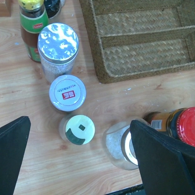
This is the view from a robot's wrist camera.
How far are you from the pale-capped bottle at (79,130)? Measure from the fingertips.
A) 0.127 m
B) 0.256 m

A

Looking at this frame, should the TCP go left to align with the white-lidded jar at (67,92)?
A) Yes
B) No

A

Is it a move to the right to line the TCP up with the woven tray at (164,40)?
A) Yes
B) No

A

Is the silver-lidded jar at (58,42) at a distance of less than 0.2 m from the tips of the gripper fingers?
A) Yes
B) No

A

